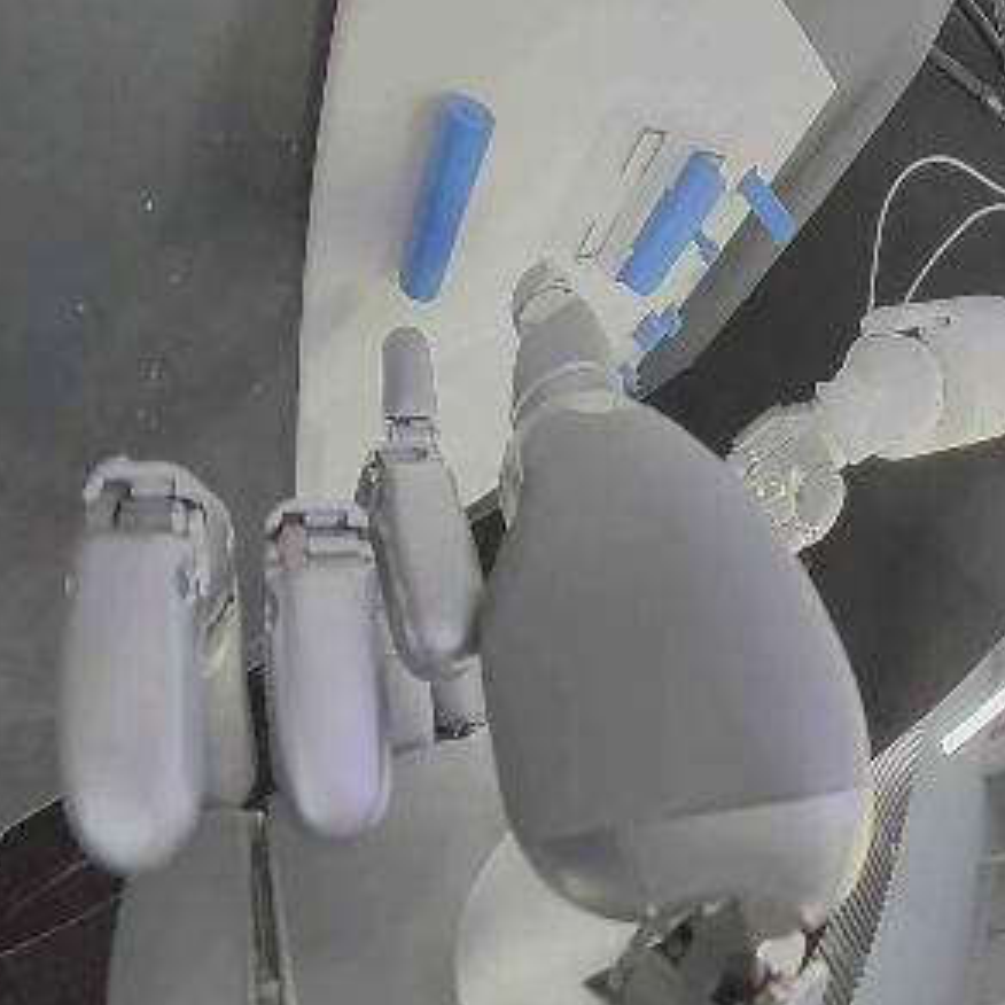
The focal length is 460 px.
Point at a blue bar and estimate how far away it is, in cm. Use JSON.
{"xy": [462, 125], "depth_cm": 10.3}
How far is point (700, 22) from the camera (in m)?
0.140
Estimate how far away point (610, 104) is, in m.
0.149
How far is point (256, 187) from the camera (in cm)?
9.6
